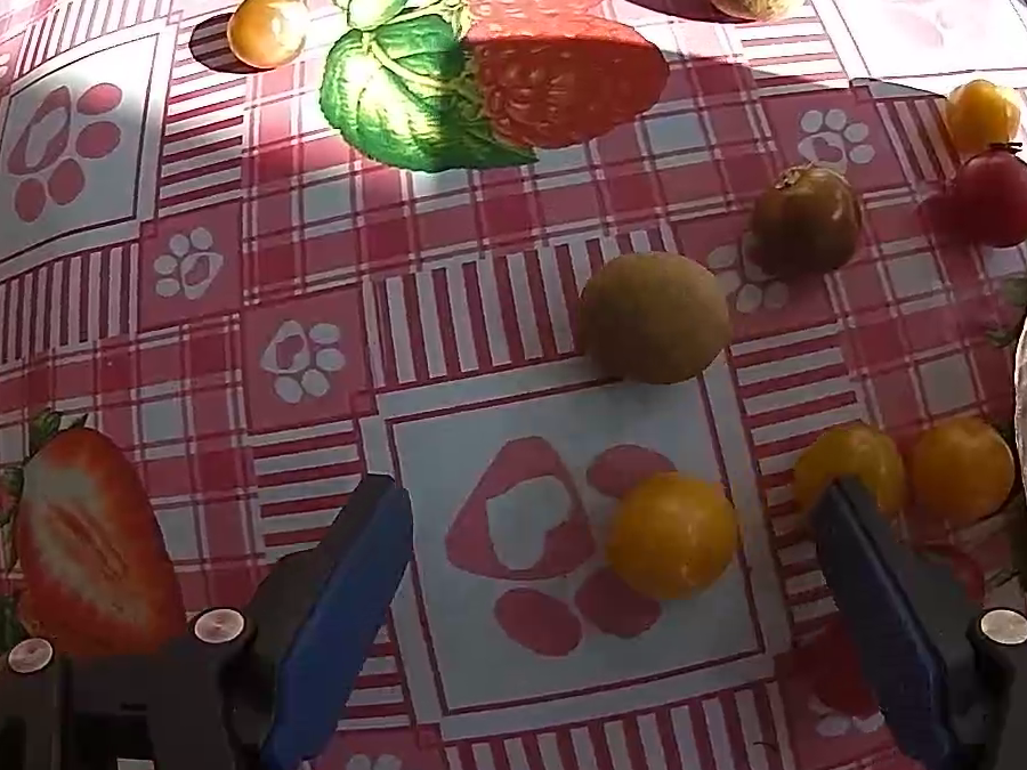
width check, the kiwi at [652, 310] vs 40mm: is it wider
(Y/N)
N
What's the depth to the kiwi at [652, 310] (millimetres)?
Approximately 128mm
